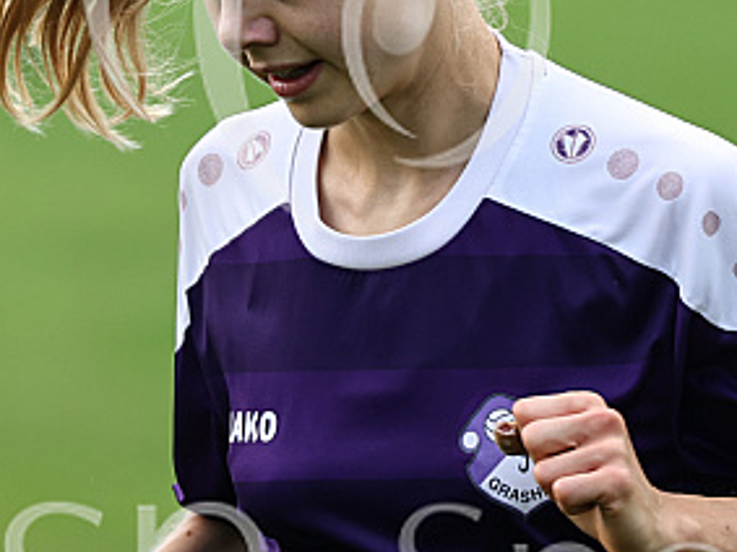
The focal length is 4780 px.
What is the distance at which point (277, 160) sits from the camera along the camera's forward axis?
15.2 feet

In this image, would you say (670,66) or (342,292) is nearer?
(342,292)

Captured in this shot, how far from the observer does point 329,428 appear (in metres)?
4.29

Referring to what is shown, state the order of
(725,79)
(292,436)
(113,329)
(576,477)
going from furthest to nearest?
1. (725,79)
2. (113,329)
3. (292,436)
4. (576,477)

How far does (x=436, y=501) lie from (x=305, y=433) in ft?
0.63

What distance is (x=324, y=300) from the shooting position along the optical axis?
439cm

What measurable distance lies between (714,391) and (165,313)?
38.2 ft

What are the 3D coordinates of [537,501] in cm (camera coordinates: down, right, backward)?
(20, 15, -416)

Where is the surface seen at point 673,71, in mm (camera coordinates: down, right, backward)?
(-881, 1314, -20609)

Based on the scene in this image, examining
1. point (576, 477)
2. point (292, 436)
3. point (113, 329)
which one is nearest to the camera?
point (576, 477)

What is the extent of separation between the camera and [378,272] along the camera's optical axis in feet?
14.2

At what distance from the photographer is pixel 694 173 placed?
4.12 m

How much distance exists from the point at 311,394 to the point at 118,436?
30.4 ft

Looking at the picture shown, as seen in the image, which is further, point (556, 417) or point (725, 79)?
point (725, 79)

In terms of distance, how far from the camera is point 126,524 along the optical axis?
11.7 m

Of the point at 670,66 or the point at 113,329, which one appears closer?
the point at 113,329

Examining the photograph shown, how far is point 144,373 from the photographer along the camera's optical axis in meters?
14.7

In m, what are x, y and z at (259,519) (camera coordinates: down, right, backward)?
(0.23, -0.10, -4.49)

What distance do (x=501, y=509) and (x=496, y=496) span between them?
1cm

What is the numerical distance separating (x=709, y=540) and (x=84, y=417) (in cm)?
1001

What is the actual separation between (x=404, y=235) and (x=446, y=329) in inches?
3.9

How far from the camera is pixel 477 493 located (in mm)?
4159

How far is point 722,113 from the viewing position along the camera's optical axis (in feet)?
63.9
